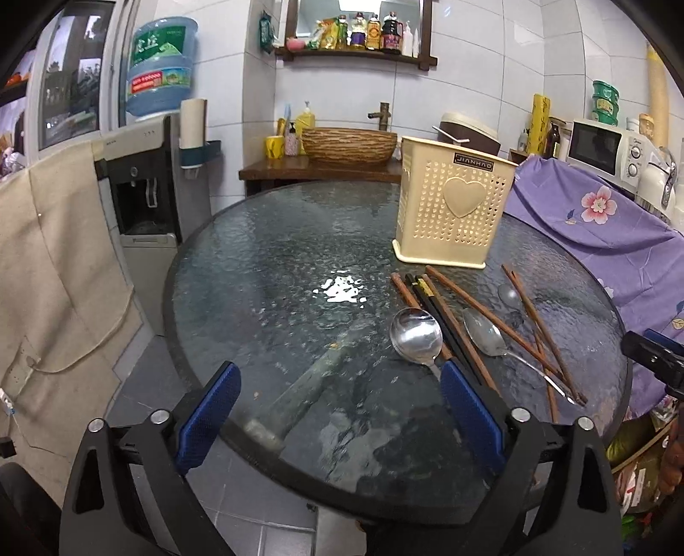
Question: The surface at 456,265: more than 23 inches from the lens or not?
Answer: No

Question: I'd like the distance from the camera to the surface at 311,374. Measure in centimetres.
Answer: 18.8 centimetres

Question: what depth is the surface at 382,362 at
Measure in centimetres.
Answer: 20.1 centimetres

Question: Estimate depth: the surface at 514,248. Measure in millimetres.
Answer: 410 millimetres

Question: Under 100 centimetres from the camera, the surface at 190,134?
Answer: Yes

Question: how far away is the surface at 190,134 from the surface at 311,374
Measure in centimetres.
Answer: 82.8 centimetres

